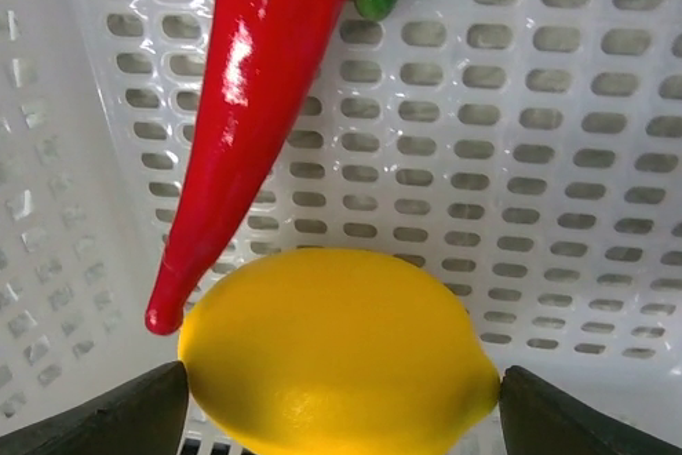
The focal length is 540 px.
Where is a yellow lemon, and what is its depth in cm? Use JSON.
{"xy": [338, 360], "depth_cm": 13.1}
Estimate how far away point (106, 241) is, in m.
0.178
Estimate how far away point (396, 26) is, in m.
0.132
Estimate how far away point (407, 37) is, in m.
0.133
